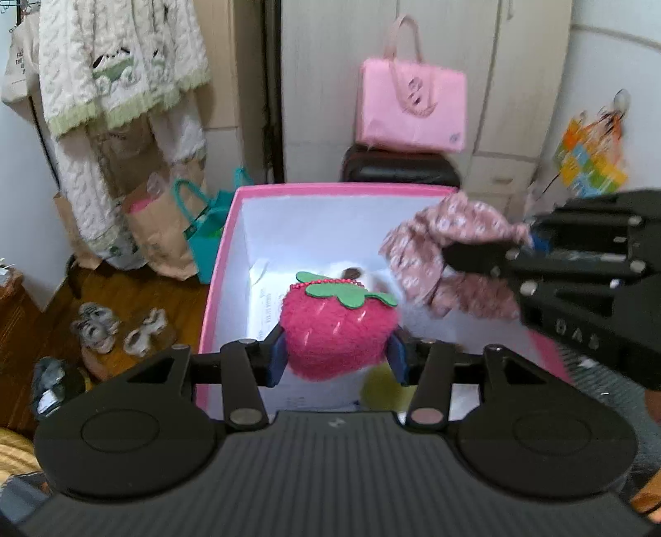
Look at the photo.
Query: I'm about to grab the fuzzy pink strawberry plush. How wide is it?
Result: approximately 5.0 cm
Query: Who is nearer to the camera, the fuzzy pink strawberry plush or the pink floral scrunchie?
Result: the fuzzy pink strawberry plush
